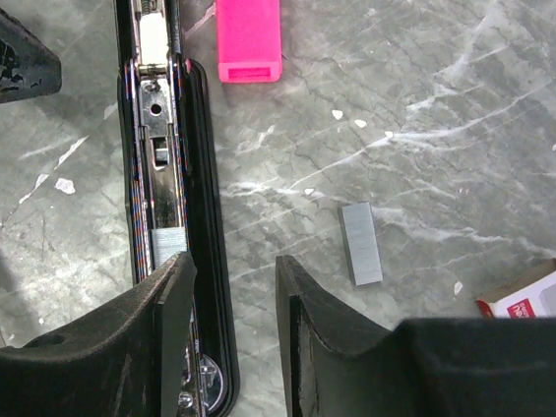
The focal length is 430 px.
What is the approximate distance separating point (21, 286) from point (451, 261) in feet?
0.621

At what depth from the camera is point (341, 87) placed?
186 millimetres

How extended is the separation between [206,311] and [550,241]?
155 mm

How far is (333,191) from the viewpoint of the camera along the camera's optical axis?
0.188m

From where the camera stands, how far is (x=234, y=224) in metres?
0.185

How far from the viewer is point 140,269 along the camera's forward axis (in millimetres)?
159

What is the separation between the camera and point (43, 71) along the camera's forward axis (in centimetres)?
12.0

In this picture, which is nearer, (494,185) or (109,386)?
(109,386)

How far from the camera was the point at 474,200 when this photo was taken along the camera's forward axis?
0.193 m

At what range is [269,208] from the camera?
186 mm

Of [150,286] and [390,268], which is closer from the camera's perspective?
[150,286]

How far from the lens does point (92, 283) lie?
18.1cm

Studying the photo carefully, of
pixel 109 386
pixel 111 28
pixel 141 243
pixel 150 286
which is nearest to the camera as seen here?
pixel 109 386

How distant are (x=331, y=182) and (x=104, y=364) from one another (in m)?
0.138

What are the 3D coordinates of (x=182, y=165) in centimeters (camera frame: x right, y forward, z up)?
(-3.6, 15.9, 1.6)

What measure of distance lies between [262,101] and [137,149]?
2.29 inches

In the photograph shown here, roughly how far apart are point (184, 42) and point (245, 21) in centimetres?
3.0

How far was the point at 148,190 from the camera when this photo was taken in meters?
0.155

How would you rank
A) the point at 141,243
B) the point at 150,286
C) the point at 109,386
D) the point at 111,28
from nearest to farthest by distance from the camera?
the point at 109,386 < the point at 150,286 < the point at 141,243 < the point at 111,28

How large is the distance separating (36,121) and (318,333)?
6.35 inches

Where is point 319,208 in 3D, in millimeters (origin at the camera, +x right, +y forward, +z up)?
(18, 188, 0)

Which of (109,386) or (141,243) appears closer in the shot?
(109,386)

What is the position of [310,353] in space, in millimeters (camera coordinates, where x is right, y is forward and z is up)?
(5, 72, -24)
